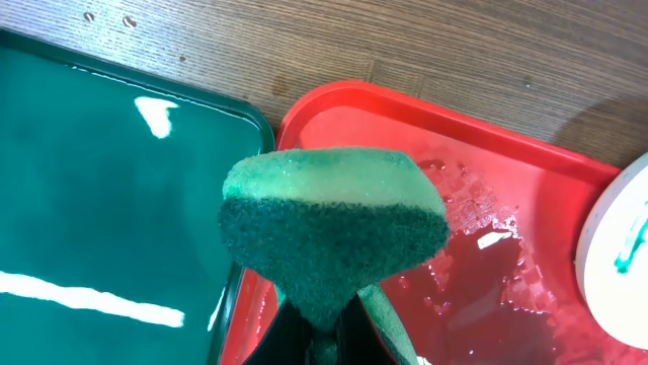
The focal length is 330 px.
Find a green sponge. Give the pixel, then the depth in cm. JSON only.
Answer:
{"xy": [334, 233], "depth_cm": 6.7}

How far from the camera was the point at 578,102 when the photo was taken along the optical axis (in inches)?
9.49

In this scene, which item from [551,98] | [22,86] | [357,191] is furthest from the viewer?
[551,98]

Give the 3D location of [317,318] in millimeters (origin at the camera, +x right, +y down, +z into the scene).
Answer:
(-2, 30, 74)

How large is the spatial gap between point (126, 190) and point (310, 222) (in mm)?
183

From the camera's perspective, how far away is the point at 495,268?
25.0 centimetres

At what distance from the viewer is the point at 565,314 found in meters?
0.266

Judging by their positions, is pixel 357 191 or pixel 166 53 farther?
pixel 166 53

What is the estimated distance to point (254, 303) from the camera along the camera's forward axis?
22.8cm

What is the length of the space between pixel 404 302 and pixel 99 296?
20.9cm

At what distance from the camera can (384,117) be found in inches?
8.66

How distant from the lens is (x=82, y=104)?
0.635ft

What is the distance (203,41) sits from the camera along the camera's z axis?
0.658 feet

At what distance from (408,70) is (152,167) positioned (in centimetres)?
17.7

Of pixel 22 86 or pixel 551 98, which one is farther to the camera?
pixel 551 98

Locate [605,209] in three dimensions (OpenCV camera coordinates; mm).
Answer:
(195, 18, 226)

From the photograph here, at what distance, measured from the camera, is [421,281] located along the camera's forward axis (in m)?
0.244

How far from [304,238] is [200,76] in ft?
0.565
